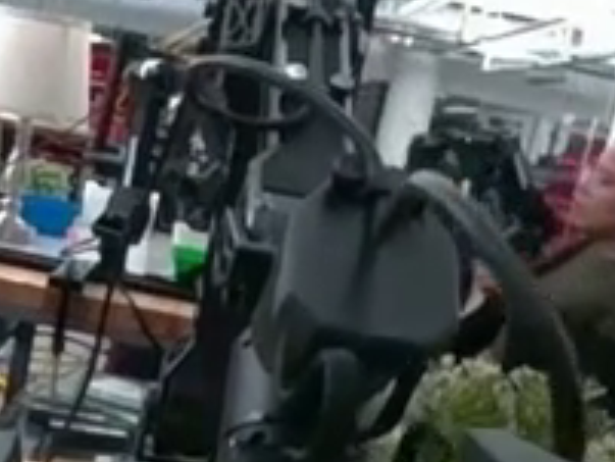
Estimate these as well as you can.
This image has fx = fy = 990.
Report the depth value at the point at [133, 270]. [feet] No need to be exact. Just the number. 6
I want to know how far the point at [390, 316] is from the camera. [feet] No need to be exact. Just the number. 1
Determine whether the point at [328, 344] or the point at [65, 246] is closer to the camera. point at [328, 344]
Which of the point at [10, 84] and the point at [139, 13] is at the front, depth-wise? point at [10, 84]
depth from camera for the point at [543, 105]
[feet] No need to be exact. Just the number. 17
